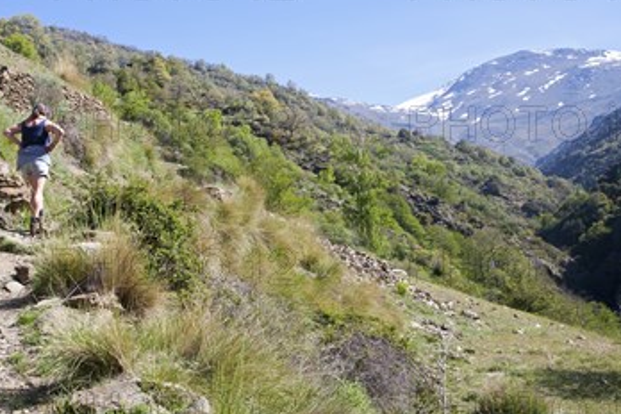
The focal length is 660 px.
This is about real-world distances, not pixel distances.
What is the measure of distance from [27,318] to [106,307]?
692 millimetres

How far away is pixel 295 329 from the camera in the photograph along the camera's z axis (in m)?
7.60

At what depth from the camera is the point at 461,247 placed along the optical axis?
49.3m

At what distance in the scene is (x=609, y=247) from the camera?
222ft

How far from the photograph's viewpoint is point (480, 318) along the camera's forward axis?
18.6 metres

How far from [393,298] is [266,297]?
907cm

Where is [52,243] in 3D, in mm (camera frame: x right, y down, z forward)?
(-2692, 388, 6654)

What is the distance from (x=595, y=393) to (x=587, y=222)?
2743 inches

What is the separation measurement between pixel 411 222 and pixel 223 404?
141 feet

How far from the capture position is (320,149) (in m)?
50.1

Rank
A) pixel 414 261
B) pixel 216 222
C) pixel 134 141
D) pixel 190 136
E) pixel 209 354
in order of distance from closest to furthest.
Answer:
1. pixel 209 354
2. pixel 216 222
3. pixel 134 141
4. pixel 190 136
5. pixel 414 261

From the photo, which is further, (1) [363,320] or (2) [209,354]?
(1) [363,320]

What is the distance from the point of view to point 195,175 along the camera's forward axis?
17.3 m

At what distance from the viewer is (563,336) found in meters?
18.4

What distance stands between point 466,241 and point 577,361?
1446 inches

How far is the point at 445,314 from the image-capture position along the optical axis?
17516 mm

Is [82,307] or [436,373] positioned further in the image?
[436,373]

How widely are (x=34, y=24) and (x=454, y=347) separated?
38.8 metres

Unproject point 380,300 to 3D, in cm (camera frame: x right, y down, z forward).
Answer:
(153, 207, 1517)

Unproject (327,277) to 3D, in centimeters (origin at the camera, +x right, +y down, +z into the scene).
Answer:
(31, 141, 1355)

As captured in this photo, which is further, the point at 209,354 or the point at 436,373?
the point at 436,373

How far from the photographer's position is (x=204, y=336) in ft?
16.3

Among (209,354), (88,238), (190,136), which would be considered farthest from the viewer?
(190,136)
